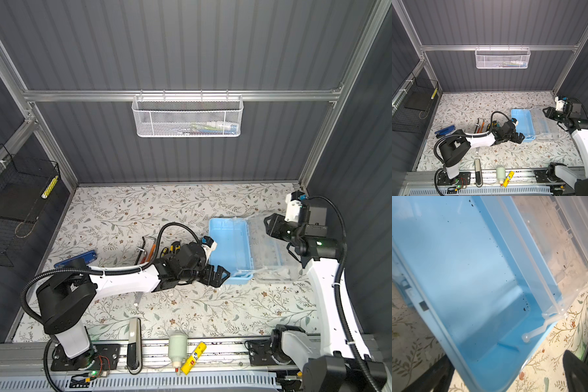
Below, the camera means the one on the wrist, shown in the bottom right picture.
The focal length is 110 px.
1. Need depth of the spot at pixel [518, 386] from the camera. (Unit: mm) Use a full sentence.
The distance between the lens and the spot at pixel [518, 386] is 170 millimetres.
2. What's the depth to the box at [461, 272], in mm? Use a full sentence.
From the viewpoint of this photo, the box at [461, 272] is 179 millimetres away.
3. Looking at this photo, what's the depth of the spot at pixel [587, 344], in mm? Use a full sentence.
Seen from the camera, the spot at pixel [587, 344] lies at a depth of 255 millimetres.
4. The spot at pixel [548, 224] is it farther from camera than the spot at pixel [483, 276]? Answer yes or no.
Yes
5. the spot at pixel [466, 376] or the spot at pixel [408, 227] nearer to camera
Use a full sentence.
Of the spot at pixel [466, 376] and the spot at pixel [408, 227], the lower depth value goes to the spot at pixel [466, 376].
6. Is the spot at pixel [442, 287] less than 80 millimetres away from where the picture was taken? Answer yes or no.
No
